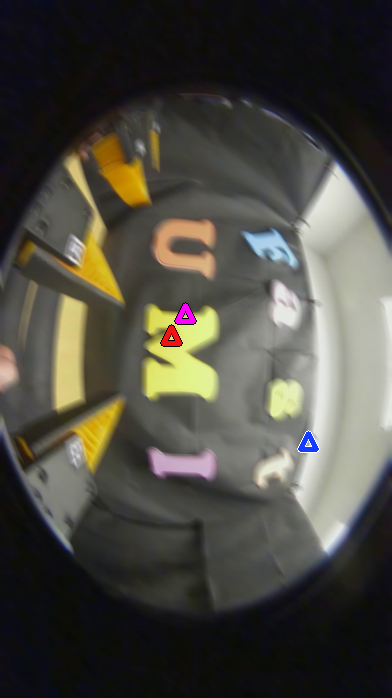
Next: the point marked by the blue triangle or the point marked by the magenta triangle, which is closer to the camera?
The point marked by the magenta triangle.
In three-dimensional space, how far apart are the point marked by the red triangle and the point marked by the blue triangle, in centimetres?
Roughly 124.2 cm.
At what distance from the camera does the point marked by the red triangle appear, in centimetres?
Roughly 65.0 cm.
